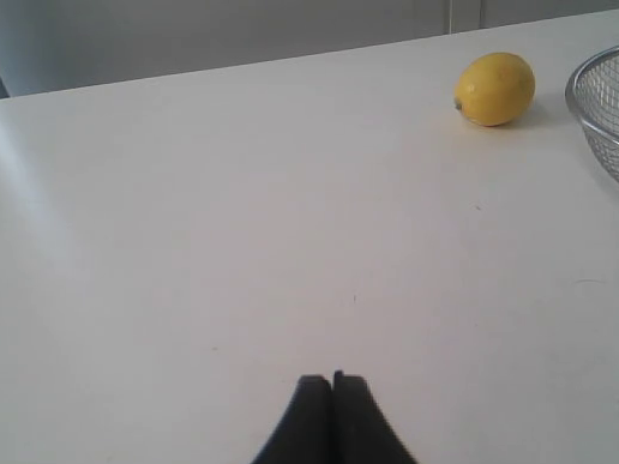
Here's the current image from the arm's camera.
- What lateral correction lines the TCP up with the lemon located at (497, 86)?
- right 0.13 m
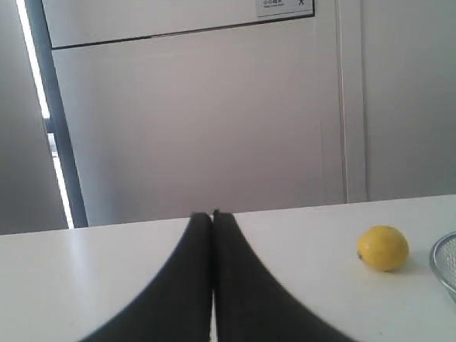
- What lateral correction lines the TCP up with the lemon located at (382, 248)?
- right 0.22 m
